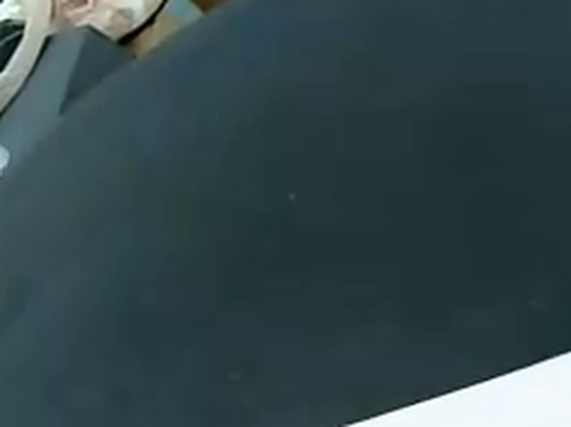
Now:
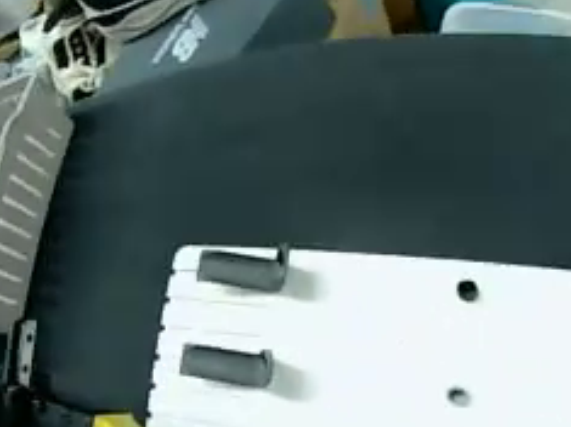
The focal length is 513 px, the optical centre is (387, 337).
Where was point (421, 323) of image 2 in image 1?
out of view
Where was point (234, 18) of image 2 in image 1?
[30, 126]
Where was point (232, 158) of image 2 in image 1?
[10, 354]
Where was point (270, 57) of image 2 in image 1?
[14, 174]
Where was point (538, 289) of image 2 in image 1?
out of view
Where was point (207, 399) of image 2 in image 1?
out of view
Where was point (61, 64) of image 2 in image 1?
out of view
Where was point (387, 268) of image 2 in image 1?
out of view
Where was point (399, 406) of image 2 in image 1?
out of view
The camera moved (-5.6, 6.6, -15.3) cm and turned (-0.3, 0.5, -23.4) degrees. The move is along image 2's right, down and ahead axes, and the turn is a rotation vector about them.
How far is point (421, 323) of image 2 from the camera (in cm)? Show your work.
Same point in image 1: out of view, so can't triangulate
Depth ≈ 29.4 cm
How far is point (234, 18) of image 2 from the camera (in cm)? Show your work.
Same point in image 1: (30, 126)
Lens distortion: too large to triangulate
Depth ≈ 54.6 cm
